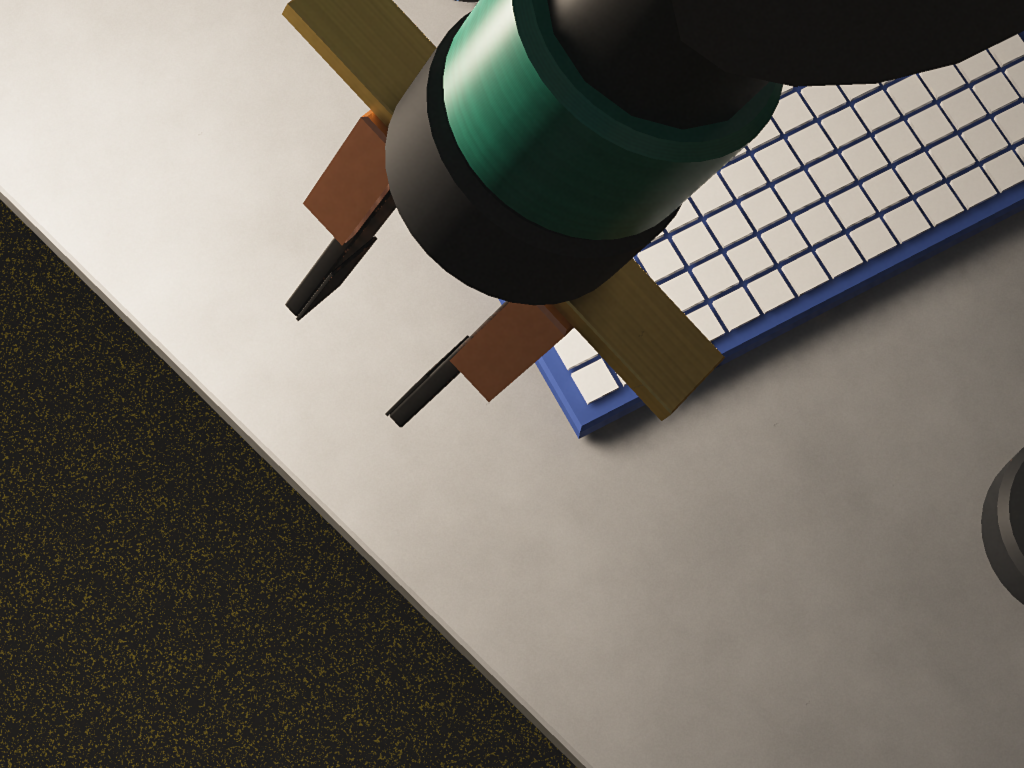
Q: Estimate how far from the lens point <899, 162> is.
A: The camera is 84.9 centimeters from point <899, 162>.
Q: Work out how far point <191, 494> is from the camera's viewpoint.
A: 173.6 centimeters.
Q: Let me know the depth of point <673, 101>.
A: Looks like 34.0 centimeters.
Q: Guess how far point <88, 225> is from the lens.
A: Depth: 85.0 centimeters.
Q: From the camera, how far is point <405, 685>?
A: It's about 167.7 centimeters away.
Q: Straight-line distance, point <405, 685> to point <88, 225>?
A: Straight line: 91.0 centimeters.
